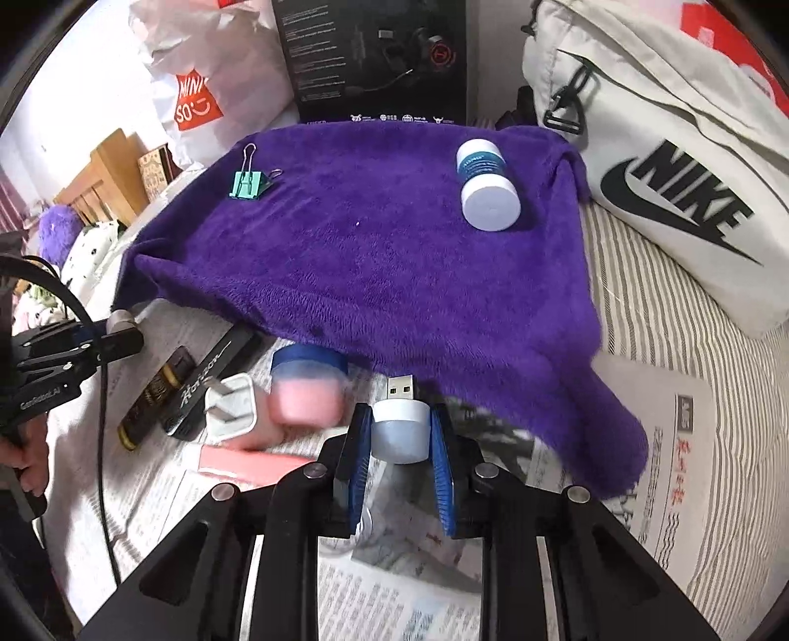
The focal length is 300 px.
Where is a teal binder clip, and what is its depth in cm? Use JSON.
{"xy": [250, 183], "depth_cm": 22.7}
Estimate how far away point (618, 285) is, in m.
0.16
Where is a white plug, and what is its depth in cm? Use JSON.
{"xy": [401, 428], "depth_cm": 10.7}
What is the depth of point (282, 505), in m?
0.06
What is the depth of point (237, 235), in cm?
20.7
